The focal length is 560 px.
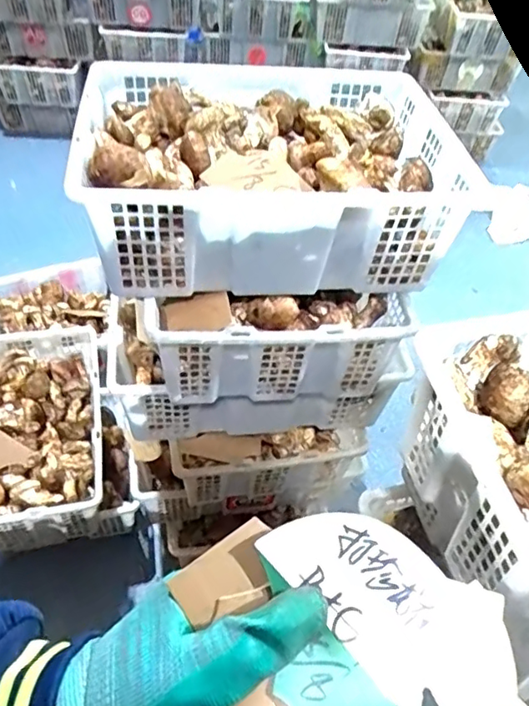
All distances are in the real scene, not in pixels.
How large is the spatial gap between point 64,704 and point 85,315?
145.0 cm

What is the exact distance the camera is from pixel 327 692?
236 millimetres

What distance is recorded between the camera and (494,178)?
241.2 cm

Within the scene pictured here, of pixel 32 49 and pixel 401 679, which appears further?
pixel 32 49

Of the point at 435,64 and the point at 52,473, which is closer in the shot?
the point at 52,473

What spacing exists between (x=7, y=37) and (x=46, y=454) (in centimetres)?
157.3

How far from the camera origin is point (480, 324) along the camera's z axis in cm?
51.2

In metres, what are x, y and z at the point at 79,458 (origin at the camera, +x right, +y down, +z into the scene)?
(-0.367, 0.210, 1.116)

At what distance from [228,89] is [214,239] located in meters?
0.32

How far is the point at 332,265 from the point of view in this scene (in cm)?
69.3

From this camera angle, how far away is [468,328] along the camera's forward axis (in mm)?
509

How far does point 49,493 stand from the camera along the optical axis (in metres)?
1.06

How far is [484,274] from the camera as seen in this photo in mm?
2105

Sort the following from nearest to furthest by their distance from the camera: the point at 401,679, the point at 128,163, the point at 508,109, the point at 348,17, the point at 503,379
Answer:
the point at 401,679, the point at 503,379, the point at 128,163, the point at 348,17, the point at 508,109

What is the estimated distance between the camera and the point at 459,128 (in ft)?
7.29

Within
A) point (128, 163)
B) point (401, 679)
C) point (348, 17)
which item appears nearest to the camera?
point (401, 679)

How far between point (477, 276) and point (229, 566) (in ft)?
6.75

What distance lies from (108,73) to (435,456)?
65.4cm

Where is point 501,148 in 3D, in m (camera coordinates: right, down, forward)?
(0.985, -0.850, 2.332)

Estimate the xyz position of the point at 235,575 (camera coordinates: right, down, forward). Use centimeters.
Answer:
(-1.3, 10.0, 25.2)

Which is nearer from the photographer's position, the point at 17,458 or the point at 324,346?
the point at 324,346

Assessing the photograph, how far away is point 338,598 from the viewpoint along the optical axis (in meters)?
0.25

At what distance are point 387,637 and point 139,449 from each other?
90.8cm
